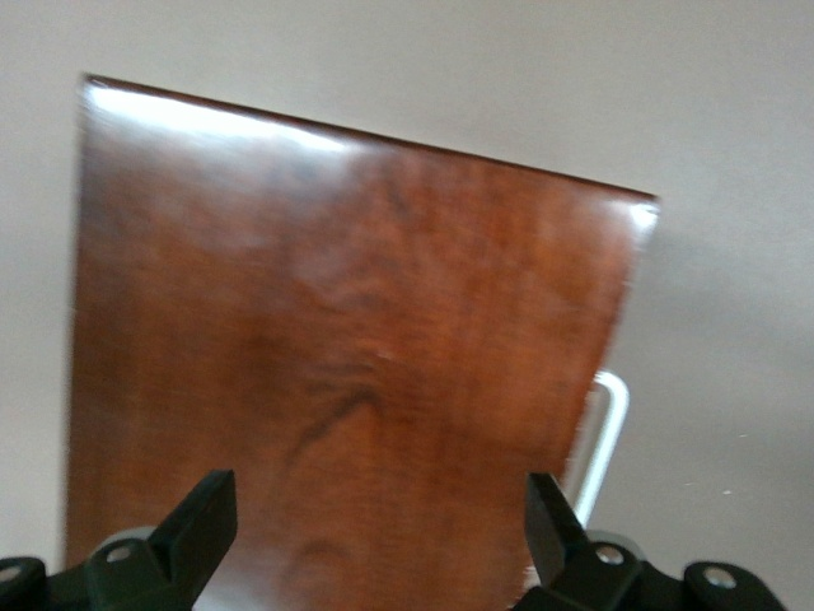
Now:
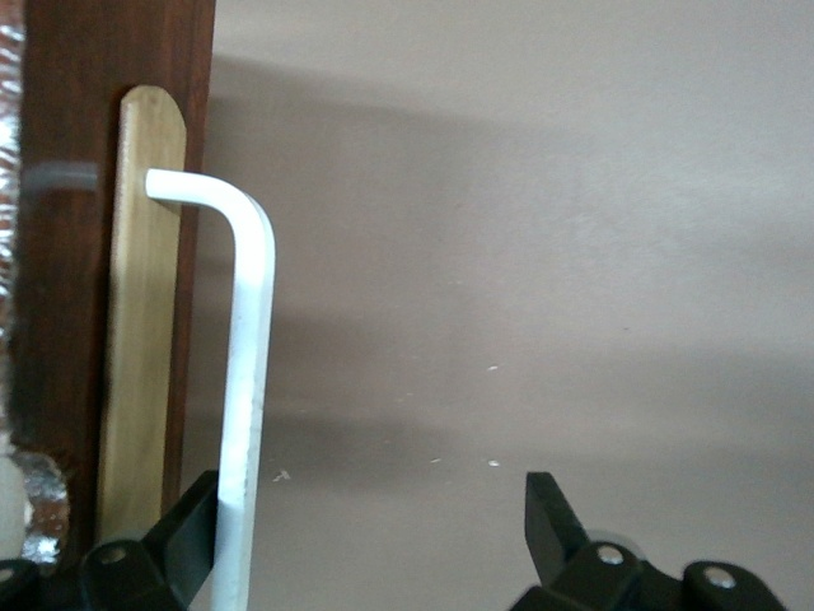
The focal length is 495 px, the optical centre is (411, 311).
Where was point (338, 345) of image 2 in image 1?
[643, 405]
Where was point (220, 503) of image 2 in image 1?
moved
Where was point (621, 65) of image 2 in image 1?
out of view
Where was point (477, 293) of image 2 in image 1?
[744, 388]
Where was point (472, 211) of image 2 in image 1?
[754, 338]
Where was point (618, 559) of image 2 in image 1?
on the gripper
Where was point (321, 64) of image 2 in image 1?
[675, 227]
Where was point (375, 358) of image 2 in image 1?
[665, 417]
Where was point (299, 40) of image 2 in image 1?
[664, 209]
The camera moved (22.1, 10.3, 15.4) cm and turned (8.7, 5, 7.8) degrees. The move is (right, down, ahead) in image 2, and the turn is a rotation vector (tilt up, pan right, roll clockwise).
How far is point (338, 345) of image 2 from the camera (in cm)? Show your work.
Same point in image 1: (643, 405)
Lens distortion: small
Corrected for the turn = (643, 405) rotated by (-8.7, -5, -7.8) degrees = (615, 450)
Shift in x = 615 - 338 = 277 px
Pixels from centre = 615 - 411 = 204 px
Depth = (focal length * move right - pixels from centre * move ahead) / shift = (495 * 22.1 - 204 * 15.4) / 277 = (10939.5 - 3141.6) / 277 = 7797.9 / 277 = 28.2 cm
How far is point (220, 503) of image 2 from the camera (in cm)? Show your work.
Same point in image 1: it moved, so can't triangulate
Estimated depth ~ 13.3 cm
